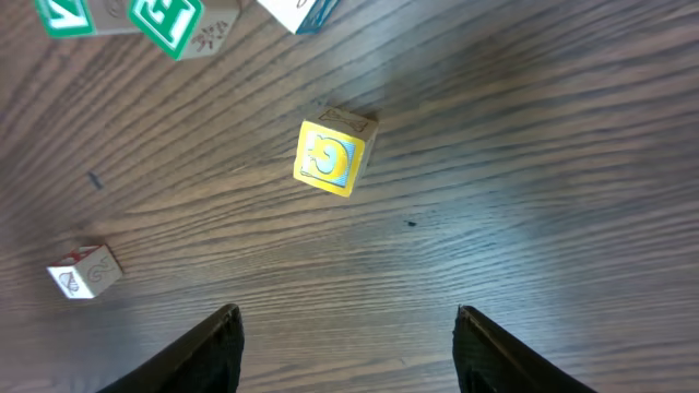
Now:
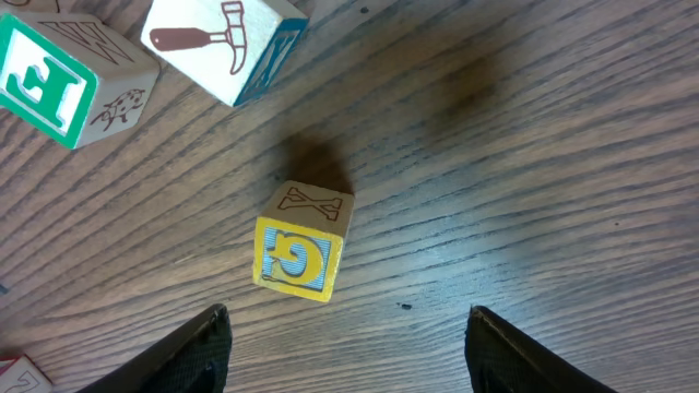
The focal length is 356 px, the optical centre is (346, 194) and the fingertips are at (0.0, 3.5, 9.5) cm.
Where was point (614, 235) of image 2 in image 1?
[588, 172]
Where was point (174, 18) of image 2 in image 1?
out of view
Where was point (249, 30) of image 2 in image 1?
out of view
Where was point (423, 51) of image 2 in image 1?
[443, 4]
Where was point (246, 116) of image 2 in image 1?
[301, 51]
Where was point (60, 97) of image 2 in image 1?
[174, 19]
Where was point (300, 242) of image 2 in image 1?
[332, 144]
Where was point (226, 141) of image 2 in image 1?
[283, 70]
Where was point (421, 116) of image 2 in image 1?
[435, 58]
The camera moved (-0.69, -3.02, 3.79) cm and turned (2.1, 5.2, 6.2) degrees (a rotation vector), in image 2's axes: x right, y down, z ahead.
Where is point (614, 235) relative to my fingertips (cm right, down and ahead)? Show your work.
Match in image 1: (588, 172)
Lens distortion: small
Corrected for the turn = (588, 172) rotated by (-2.1, -5.2, -6.2) degrees = (540, 163)
Parallax in x = 540 - 614 = -74 px
Pixels from centre = 540 - 346 = 194 px
Depth = (focal length * move right - pixels from centre * move ahead) / parallax = (356 * (-0.69) - 194 * 3.79) / (-74) = (-245.64 - 735.26) / (-74) = -980.9 / (-74) = 13.3 cm
Right of the camera ≈ 10.2 cm
Down from the camera ≈ 1.5 cm
From the fingertips = (right, down, depth) - fingertips = (10.2, 1.5, 13.3) - (0.0, 3.5, 9.5) = (10.2, -2.0, 3.8) cm
If I closed now, would that point be between the fingertips? no
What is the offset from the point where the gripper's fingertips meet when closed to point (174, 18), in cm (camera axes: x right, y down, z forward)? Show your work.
Match in image 1: out of view, so can't triangulate
Depth by eye ≈ 9.1 cm
Right of the camera = (x - centre x) * depth / focal length = (174 - 346) * 9.1 / 356 = -4.4 cm
Down from the camera = (y - centre y) * depth / focal length = (18 - 194) * 9.1 / 356 = -4.5 cm
From the fingertips = (right, down, depth) - fingertips = (-4.4, -4.5, 9.1) - (0.0, 3.5, 9.5) = (-4.4, -8.0, -0.4) cm
If I closed now, would that point be between the fingertips? no
